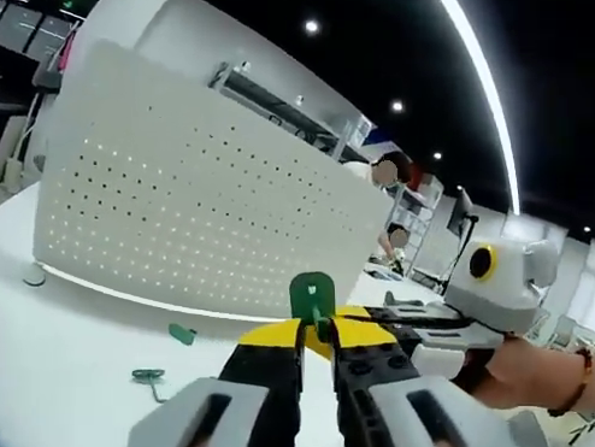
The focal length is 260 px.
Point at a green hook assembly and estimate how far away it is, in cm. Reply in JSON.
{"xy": [312, 298], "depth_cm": 13.1}
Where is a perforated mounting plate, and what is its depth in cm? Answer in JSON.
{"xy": [186, 207], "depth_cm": 36.0}
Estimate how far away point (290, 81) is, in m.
2.98
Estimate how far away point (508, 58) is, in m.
1.66
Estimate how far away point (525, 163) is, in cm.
304.2
